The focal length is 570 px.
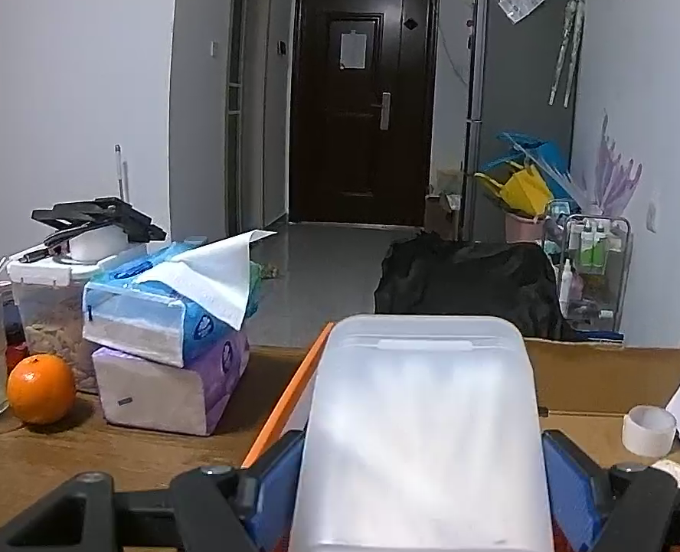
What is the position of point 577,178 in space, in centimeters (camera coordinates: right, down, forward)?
(114.1, -48.9, 259.0)

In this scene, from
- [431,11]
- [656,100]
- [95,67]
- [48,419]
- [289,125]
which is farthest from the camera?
[289,125]

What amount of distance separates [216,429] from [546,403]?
280 millimetres

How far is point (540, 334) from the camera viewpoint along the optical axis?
1.44 metres

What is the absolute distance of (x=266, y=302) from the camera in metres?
2.95

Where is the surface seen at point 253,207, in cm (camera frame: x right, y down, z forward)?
(-61.0, -47.3, 395.6)

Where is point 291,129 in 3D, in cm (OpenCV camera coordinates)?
(-42.1, -121.0, 463.7)

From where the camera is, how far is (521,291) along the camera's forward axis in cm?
149.0

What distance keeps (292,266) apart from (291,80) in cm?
182.0

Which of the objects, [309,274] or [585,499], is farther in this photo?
[309,274]

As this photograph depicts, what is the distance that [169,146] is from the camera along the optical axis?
2.63 metres

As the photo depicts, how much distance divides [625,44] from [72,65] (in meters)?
2.54

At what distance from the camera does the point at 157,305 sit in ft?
1.35

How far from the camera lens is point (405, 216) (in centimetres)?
473.4

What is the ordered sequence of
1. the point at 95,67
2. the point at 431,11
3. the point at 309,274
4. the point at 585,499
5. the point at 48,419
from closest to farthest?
the point at 585,499 < the point at 48,419 < the point at 95,67 < the point at 309,274 < the point at 431,11

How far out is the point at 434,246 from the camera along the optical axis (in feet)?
5.15

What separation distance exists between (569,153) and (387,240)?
171.6 centimetres

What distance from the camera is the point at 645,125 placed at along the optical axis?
5.742 ft

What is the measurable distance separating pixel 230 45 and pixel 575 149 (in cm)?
213.5

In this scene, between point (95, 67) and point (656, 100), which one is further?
point (95, 67)

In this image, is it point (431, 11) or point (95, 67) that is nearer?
point (95, 67)

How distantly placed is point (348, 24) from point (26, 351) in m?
4.40

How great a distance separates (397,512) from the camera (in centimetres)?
11.2
